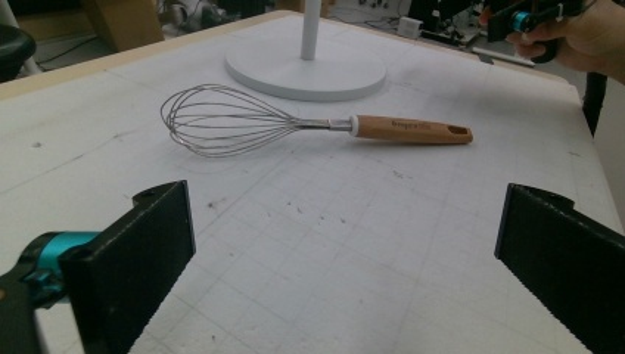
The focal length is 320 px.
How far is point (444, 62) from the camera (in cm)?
50.5
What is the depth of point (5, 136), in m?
0.249
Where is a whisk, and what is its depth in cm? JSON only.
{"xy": [221, 121], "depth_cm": 29.9}
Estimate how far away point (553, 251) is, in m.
0.073
